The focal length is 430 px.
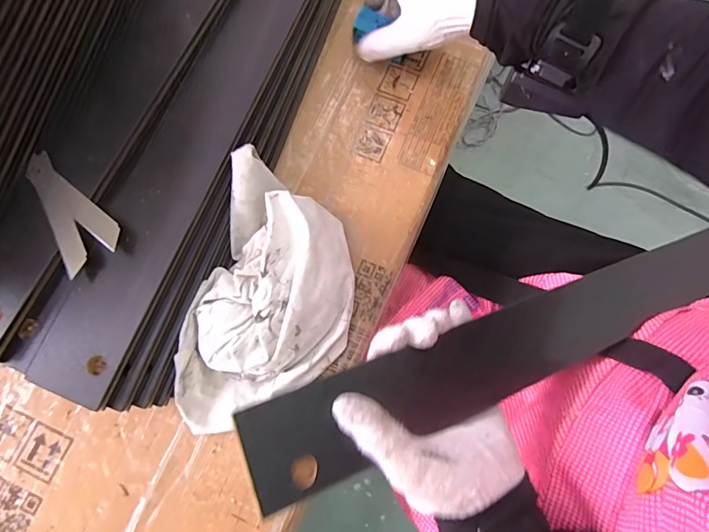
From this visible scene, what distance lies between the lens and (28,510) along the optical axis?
0.341 metres

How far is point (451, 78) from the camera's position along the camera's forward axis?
42.8 centimetres

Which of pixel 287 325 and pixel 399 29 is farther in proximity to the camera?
pixel 399 29

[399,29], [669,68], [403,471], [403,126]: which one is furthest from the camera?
[403,126]

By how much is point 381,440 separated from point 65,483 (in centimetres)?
27.6

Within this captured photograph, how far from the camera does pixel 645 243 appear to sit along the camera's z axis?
1.204 metres

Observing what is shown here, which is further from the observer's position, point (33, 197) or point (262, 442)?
point (262, 442)

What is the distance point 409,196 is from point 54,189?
11.35 inches

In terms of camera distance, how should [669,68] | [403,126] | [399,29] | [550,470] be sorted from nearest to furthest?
[669,68], [550,470], [399,29], [403,126]

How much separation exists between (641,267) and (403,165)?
254 mm

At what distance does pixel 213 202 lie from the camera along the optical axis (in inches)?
13.87

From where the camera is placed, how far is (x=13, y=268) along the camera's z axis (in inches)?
12.55

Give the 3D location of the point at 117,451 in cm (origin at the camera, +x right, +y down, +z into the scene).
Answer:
(-19.5, 15.2, 35.3)

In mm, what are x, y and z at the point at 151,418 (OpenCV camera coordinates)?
(-171, 128, 362)

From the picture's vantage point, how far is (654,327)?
362mm

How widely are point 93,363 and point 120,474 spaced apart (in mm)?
105

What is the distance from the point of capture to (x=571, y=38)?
0.311m

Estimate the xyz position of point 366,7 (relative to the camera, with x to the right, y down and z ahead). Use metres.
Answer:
(0.011, -0.249, 0.415)

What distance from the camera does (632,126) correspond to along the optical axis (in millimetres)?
314

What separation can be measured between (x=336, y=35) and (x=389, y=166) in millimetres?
160

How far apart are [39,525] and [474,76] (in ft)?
1.793

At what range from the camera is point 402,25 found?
1.221 feet

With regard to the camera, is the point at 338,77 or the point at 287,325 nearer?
the point at 287,325
